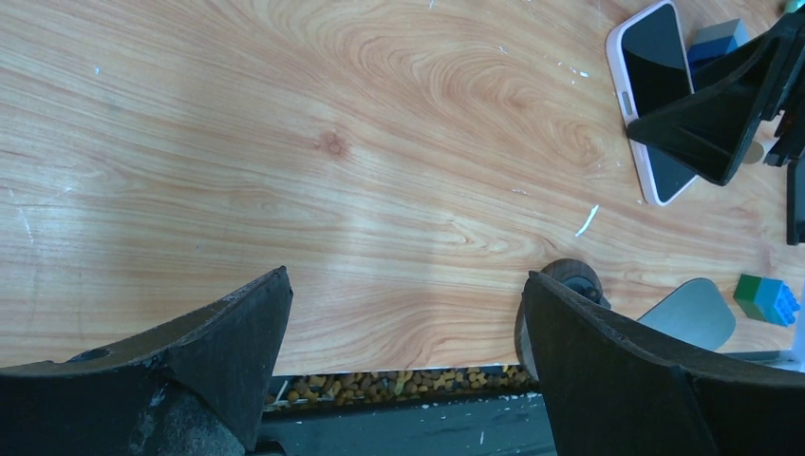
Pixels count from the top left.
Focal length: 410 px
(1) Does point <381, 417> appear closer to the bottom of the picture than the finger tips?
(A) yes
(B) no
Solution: (A)
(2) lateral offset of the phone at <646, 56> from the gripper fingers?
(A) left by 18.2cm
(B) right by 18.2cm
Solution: (B)
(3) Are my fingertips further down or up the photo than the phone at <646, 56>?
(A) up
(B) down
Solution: (B)
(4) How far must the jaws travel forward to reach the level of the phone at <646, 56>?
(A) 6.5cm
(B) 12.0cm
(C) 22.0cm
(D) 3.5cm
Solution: (C)
